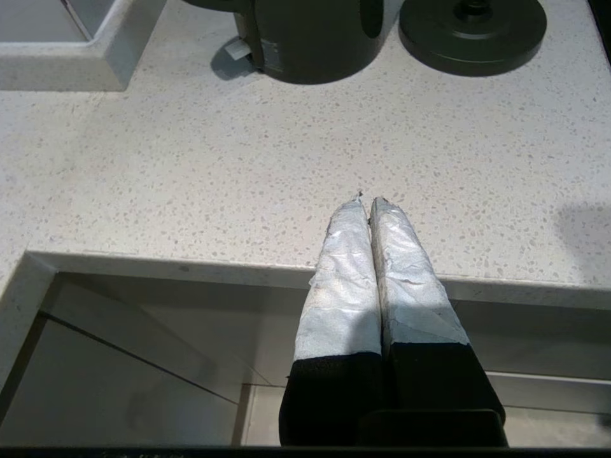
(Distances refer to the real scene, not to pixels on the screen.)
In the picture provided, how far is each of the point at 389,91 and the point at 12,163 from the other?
13.72 inches

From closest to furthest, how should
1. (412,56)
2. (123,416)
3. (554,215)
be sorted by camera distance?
(554,215), (412,56), (123,416)

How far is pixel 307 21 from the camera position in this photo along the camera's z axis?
32.6 centimetres

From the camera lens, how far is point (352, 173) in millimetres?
341

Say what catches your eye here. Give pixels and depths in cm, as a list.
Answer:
- disc (473,32): 37.7 cm
- kettle (311,38): 34.5 cm

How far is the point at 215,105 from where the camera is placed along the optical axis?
40.9 cm

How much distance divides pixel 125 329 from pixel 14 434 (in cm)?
16.1

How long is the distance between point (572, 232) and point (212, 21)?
0.435m

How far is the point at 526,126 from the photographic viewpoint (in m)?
0.340

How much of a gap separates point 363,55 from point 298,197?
156 mm

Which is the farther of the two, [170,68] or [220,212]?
[170,68]

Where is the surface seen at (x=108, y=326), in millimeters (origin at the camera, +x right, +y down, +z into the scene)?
(-219, 109, 472)

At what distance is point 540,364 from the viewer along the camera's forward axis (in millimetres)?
545

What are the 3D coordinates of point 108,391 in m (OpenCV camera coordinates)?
(-0.227, 0.189, 0.488)

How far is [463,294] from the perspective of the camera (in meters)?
0.298

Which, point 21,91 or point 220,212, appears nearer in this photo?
point 220,212

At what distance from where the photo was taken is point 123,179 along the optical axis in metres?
0.370

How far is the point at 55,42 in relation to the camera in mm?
398
